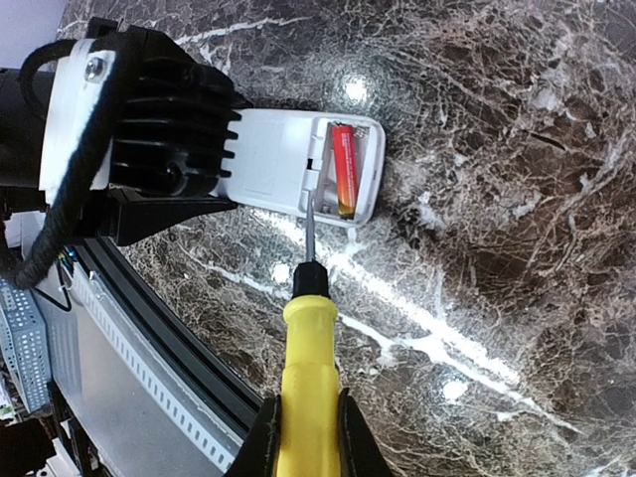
From the camera's point of view, is point <396, 455> or point <579, 342> farther away?
That's point <396, 455>.

Along the viewing direction, how far away is point <344, 334>?
18.7 centimetres from the camera.

What is the distance between the camera and point <584, 400>?
About 11.9 centimetres.

Which is at less depth: point <46, 325> or point <486, 245>?
Point <486, 245> is the nearer one.

Distance between point <486, 245> and point <396, 455> please
13.9 centimetres

how far away is point <46, 325> from point <245, 351>
They're about 56.0 centimetres apart.

What's the range from the camera to point <245, 351>?
I'd say 22.9 centimetres.

